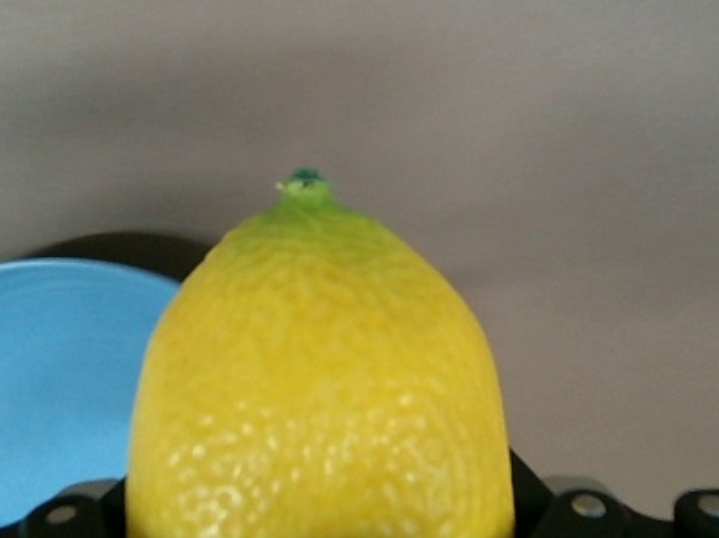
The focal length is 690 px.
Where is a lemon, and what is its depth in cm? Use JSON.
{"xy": [321, 451], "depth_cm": 9.2}
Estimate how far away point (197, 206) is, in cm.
25.4
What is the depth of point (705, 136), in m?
0.251
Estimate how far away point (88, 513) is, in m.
0.105
